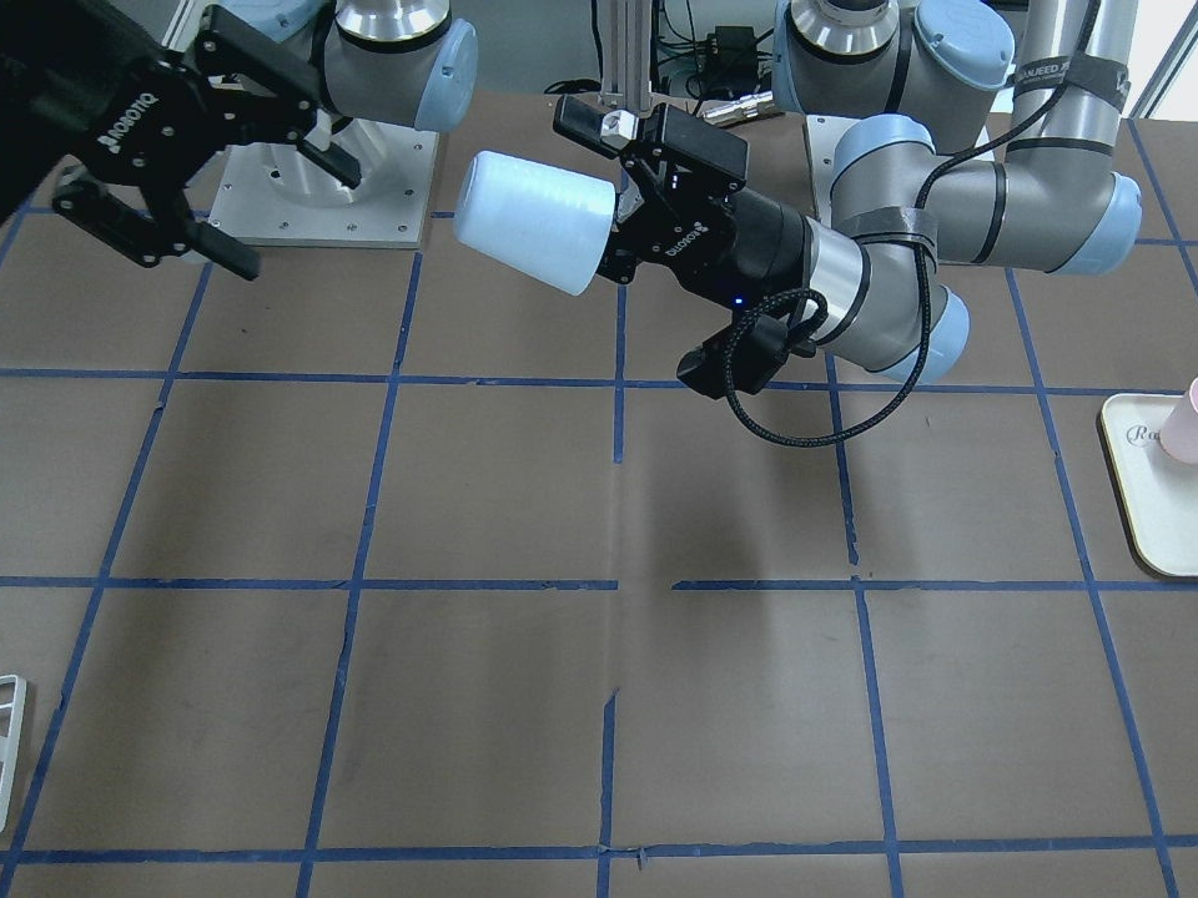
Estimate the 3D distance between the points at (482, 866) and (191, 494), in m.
0.475
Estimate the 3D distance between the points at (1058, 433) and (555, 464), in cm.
55.6
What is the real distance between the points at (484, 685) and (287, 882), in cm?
21.7
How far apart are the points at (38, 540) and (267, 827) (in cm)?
37.9
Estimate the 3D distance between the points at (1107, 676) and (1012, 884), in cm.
21.9
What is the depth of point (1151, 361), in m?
1.022
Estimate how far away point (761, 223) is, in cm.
53.0
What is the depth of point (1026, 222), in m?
0.627
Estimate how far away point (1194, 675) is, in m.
0.833
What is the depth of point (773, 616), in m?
0.841
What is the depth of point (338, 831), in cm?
73.1
